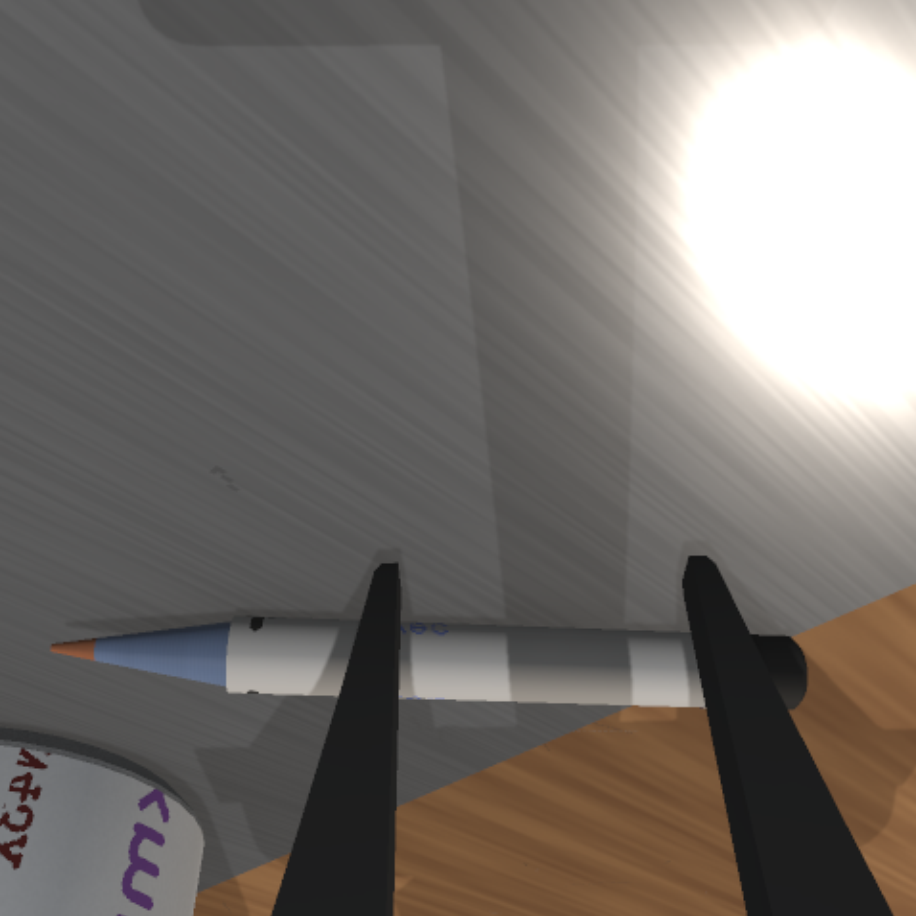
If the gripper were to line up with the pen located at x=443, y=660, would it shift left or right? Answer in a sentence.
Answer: Compared with the jaws, the pen located at x=443, y=660 is off to the left.
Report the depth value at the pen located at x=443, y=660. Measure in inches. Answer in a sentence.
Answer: The pen located at x=443, y=660 lies at roughly 5.3 in from the camera.
